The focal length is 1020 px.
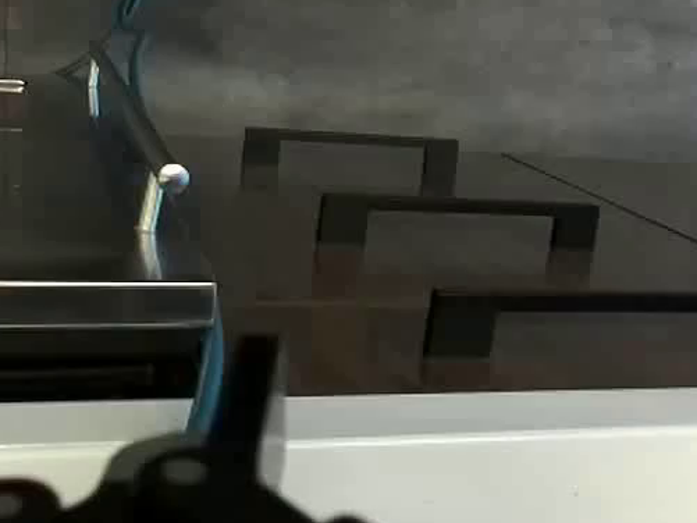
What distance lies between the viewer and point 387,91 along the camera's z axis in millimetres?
1588

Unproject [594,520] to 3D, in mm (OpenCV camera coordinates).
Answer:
(99, 105, 409)

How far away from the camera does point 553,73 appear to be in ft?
5.401

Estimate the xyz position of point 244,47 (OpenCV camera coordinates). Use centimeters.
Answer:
(-15.4, -31.6, 151.4)

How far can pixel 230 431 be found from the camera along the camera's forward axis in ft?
0.418

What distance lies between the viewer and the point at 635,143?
1709 millimetres

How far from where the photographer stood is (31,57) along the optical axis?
1438 mm

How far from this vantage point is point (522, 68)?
5.351 feet

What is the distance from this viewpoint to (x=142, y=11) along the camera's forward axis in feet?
4.787

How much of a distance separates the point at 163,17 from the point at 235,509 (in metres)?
1.436

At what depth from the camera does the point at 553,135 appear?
5.486 ft

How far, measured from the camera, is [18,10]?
1421 mm

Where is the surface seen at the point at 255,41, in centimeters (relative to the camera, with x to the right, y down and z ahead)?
(-13.8, -32.7, 151.5)
